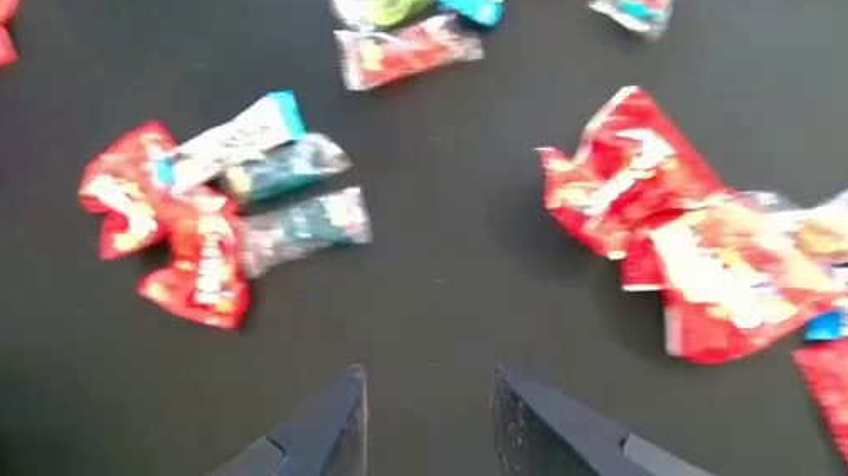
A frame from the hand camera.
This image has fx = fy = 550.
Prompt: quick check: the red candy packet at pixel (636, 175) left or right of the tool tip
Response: right

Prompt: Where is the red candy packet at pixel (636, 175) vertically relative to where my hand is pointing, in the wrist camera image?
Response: up: 1.9 cm

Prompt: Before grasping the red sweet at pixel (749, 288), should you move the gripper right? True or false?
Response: true

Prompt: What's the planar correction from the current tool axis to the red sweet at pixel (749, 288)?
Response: right: 14.9 cm and down: 2.5 cm

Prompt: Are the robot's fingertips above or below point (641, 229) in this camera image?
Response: below

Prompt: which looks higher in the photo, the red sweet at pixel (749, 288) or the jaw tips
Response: the red sweet at pixel (749, 288)

